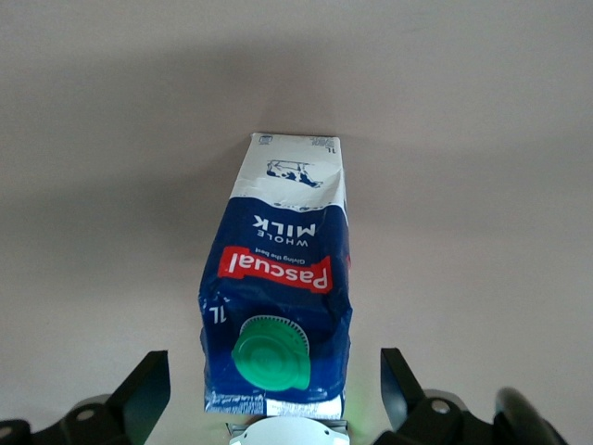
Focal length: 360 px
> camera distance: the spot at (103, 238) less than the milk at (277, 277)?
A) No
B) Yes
A
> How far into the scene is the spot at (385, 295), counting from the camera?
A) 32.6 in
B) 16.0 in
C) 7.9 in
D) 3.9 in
B
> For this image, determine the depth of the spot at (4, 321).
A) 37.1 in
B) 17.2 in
B
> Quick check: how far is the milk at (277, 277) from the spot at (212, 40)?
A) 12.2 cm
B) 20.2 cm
B
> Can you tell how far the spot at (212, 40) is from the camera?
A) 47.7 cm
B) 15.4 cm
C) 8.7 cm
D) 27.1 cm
D
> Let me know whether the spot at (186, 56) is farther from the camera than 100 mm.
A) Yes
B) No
A
